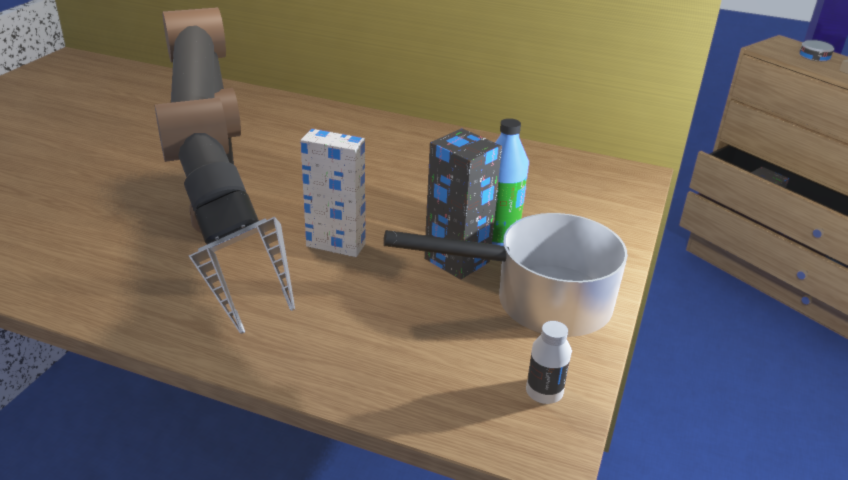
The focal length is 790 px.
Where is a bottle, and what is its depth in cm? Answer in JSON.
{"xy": [549, 364], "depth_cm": 93.1}
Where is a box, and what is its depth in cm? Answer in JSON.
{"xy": [462, 195], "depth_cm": 109.7}
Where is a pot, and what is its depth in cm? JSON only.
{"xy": [549, 256], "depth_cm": 119.6}
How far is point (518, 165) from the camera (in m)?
1.163
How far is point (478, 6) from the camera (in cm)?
146.7
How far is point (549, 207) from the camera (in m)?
1.356
